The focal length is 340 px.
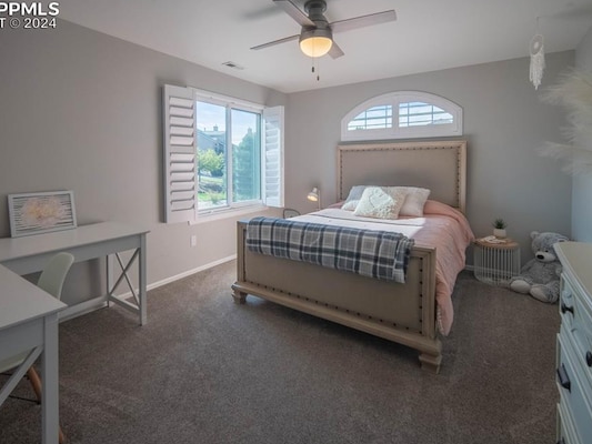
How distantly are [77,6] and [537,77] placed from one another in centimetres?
335

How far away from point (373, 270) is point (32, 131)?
2663 mm

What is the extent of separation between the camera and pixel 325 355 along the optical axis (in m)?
2.27

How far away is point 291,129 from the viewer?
523 cm

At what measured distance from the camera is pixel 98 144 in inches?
113

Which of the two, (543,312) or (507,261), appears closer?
(543,312)

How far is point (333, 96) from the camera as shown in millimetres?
4830

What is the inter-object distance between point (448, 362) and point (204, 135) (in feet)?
11.1

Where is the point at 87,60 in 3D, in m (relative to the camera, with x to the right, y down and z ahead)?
(-1.73, -1.33, 2.74)

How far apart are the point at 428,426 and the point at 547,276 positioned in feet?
8.34

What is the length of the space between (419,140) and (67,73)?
371 centimetres

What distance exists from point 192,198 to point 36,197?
150 centimetres

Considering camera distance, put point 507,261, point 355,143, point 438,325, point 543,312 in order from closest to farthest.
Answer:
point 438,325, point 543,312, point 507,261, point 355,143

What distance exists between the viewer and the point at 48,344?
45.3 inches

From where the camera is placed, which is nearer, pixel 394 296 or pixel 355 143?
pixel 394 296

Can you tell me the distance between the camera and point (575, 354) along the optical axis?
3.59 feet

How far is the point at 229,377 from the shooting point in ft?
6.60

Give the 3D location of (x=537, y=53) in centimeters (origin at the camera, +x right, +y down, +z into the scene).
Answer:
(175, -123, 263)

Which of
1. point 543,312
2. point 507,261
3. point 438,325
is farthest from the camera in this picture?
point 507,261

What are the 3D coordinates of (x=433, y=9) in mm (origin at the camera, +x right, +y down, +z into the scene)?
(990, -1542, 2573)

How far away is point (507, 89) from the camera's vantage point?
3.83 m

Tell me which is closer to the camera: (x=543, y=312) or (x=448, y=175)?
(x=543, y=312)

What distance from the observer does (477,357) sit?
2305 mm
